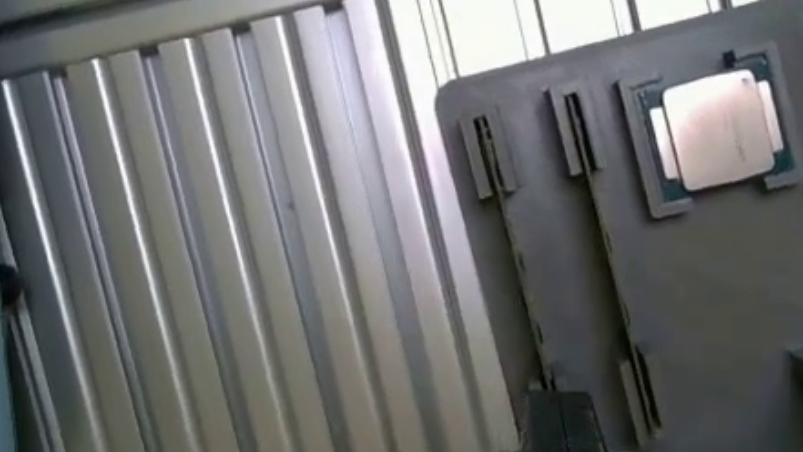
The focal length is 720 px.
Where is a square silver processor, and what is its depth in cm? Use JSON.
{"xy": [714, 124], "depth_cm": 28.1}
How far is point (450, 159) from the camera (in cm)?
30.1
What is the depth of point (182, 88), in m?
0.303
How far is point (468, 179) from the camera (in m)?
0.301
